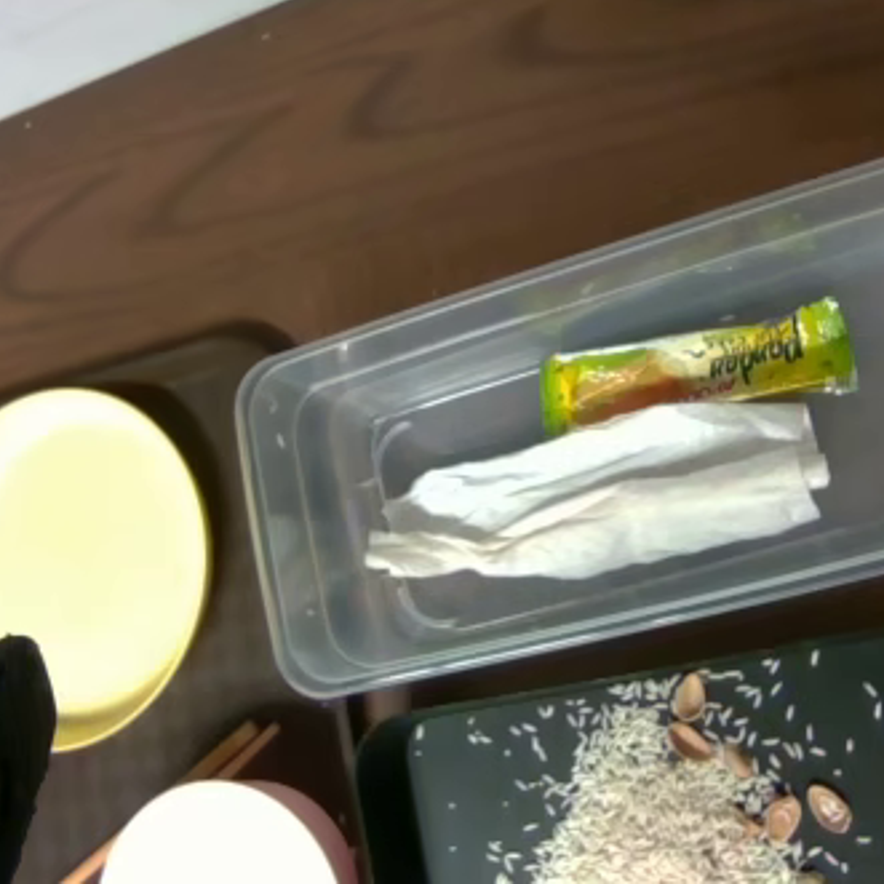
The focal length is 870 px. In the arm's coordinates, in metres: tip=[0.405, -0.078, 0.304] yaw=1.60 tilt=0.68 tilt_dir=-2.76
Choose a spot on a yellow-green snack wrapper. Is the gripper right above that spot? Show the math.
Yellow-green snack wrapper: at (786, 353)
Going straight down, the gripper lands at: (652, 613)
Gap right in the image ≈ 0.059 m
Gap up in the image ≈ 0.106 m
Image right, in the arm's axes = (cos(yaw), sin(yaw)) = (cos(1.60), sin(1.60)) = (-0.029, 1.000)
Image up, in the arm's axes = (-sin(yaw), cos(yaw)) = (-1.000, -0.029)
Move = gap right · image right + gap up · image up = 0.059 · (-0.029, 1.000) + 0.106 · (-1.000, -0.029) = (-0.108, 0.056) m
Goal = tip + move = (0.405, -0.078) + (-0.108, 0.056) = (0.297, -0.022) m
Length of the move = √((-0.108)² + 0.056²) = 0.122 m
Lined up (within 0.02 m)? 0.122 ≥ 0.02, so no
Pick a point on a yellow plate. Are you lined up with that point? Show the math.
Yellow plate: at (62, 527)
Going straight down, the gripper lands at: (652, 613)
Gap right in the image ≈ -0.316 m
Gap up in the image ≈ 0.039 m
Image right, in the arm's axes = (cos(yaw), sin(yaw)) = (cos(1.60), sin(1.60)) = (-0.029, 1.000)
Image up, in the arm's axes = (-sin(yaw), cos(yaw)) = (-1.000, -0.029)
Move = gap right · image right + gap up · image up = -0.316 · (-0.029, 1.000) + 0.039 · (-1.000, -0.029) = (-0.030, -0.317) m
Goal = tip + move = (0.405, -0.078) + (-0.030, -0.317) = (0.375, -0.395) m
Length of the move = √((-0.030)² + (-0.317)²) = 0.318 m
Lined up (within 0.02 m)? 0.318 ≥ 0.02, so no
